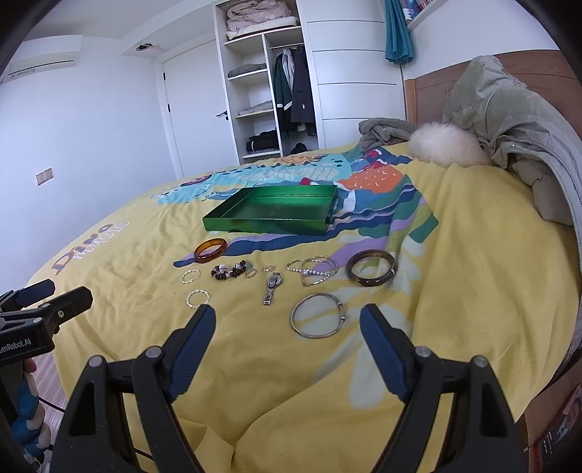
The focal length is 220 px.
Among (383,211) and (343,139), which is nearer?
(383,211)

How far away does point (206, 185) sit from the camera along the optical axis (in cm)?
96.3

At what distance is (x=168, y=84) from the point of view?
1922 millimetres

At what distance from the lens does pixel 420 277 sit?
0.263 m

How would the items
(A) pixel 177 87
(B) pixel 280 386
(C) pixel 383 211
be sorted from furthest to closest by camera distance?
(A) pixel 177 87, (C) pixel 383 211, (B) pixel 280 386

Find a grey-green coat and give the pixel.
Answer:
(520,127)

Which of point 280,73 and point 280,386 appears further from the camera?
point 280,73

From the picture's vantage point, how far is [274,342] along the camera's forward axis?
0.813ft

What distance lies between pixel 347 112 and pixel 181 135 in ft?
6.512

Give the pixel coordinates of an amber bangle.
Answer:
(210, 249)

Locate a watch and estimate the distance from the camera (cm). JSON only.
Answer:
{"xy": [272, 286], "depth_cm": 33.1}

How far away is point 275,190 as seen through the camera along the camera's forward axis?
65.8cm

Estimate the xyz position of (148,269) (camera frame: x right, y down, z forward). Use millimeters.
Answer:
(-313, 54, 430)

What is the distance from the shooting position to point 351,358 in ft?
0.665

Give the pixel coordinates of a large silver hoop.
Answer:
(317, 320)

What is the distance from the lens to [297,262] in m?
0.380

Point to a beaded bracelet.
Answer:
(230,271)

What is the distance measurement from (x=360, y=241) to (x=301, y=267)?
4.71 inches

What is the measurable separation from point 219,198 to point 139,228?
30.8cm

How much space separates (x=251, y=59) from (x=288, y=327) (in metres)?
2.481

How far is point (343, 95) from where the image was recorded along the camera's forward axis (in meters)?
1.394

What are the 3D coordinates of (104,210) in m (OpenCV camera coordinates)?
(-1.694, -0.323, 1.522)

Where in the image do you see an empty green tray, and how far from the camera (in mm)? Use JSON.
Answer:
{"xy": [269, 223], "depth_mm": 463}
